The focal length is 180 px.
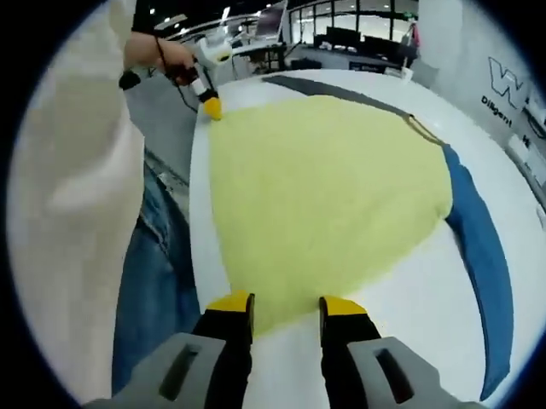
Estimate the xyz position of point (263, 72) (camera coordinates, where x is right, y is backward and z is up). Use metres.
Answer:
(-0.438, -3.045, 3.082)

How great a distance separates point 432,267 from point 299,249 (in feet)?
0.45

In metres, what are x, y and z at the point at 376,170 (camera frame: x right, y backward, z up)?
(0.119, -0.204, 0.055)

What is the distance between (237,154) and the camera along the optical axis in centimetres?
24.1

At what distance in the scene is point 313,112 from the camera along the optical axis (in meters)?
0.30

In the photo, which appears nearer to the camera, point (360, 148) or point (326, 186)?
point (326, 186)

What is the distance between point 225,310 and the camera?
83mm

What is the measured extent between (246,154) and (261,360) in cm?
23.9

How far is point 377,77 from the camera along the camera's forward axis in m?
0.57

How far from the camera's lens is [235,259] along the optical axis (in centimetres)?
15.4

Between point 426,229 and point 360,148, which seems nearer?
point 426,229

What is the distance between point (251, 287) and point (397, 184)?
0.20 metres

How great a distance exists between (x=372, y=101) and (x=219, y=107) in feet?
1.17

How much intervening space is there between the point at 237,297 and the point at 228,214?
4.13 inches

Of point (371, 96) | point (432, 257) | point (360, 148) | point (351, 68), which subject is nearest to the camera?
point (432, 257)

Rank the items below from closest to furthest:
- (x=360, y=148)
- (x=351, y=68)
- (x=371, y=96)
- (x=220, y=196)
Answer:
(x=220, y=196), (x=360, y=148), (x=371, y=96), (x=351, y=68)

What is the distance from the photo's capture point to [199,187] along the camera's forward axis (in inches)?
8.34

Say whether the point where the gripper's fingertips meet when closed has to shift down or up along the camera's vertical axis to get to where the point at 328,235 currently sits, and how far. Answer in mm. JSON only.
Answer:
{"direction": "up", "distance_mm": 36}

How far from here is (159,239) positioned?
5.59 inches

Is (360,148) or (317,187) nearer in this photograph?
(317,187)

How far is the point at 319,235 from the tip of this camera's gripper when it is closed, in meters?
0.05

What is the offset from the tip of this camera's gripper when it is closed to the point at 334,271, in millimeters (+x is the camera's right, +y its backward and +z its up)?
(31, -13, 8)

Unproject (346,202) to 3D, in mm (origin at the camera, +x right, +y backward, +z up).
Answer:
(66, -180, 12)

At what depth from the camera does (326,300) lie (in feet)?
0.32

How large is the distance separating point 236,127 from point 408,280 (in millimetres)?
335

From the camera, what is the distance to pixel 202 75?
10.01 inches

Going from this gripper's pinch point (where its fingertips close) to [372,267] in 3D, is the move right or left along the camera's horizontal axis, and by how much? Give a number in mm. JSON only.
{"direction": "right", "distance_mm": 66}
